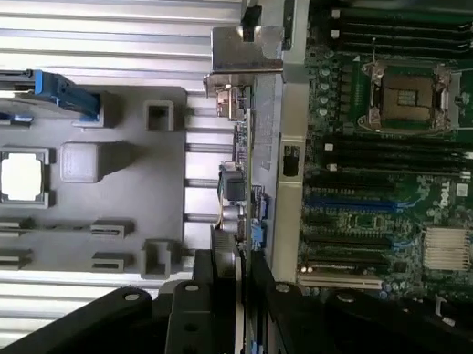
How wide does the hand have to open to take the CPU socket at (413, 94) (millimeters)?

84 mm

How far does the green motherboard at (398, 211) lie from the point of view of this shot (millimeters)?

380 mm

